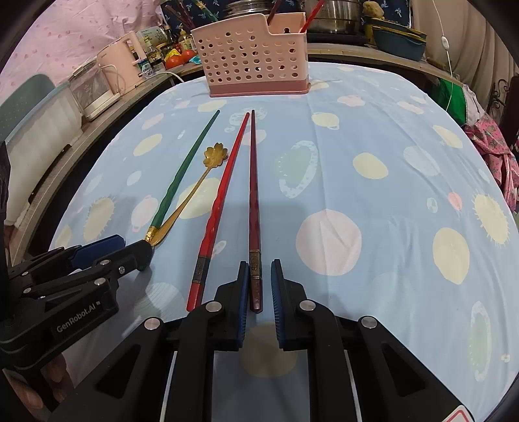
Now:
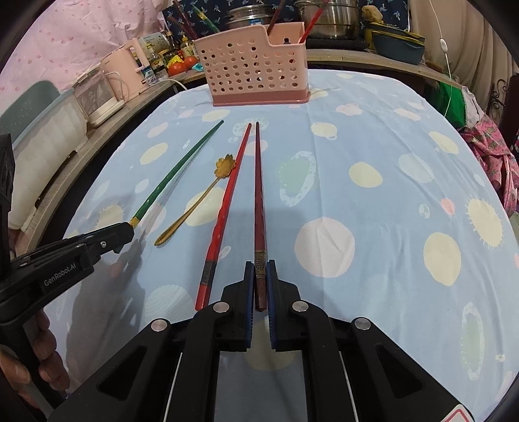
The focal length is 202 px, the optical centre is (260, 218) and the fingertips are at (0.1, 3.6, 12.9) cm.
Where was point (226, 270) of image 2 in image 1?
[220, 266]
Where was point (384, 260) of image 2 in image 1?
[393, 256]
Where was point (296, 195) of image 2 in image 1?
[297, 186]
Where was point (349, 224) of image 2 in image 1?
[355, 217]
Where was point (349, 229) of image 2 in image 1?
[355, 222]
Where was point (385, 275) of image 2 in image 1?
[394, 272]
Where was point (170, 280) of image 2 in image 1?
[161, 277]
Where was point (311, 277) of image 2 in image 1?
[315, 275]
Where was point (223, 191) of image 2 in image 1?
[218, 182]
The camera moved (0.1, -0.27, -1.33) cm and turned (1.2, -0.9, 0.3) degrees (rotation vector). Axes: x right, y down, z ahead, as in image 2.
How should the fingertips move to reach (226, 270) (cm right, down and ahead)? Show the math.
Match in image 1: (220, 266)
Lens distortion: small
Corrected for the turn = (220, 266) rotated by (-1.2, 0.9, -0.3) degrees = (223, 271)
Parallax in x = 223 - 226 = -3 px, too small to triangulate
Depth by eye ≈ 14.5 cm
Right of the camera ≈ -2.6 cm
Down from the camera ≈ 3.9 cm
From the fingertips = (right, down, depth) - fingertips = (-2.6, 3.9, 14.5) - (0.1, 3.6, 12.9) = (-2.7, 0.3, 1.6) cm
Between the fingers? maybe
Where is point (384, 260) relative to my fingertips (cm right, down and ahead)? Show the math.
Match in image 1: (393, 256)
Lens distortion: too large to triangulate
Depth by eye ≈ 12.5 cm
Right of the camera ≈ 9.0 cm
Down from the camera ≈ 3.1 cm
From the fingertips = (right, down, depth) - fingertips = (9.0, 3.1, 12.5) - (0.1, 3.6, 12.9) = (8.9, -0.5, -0.4) cm
Between the fingers? no
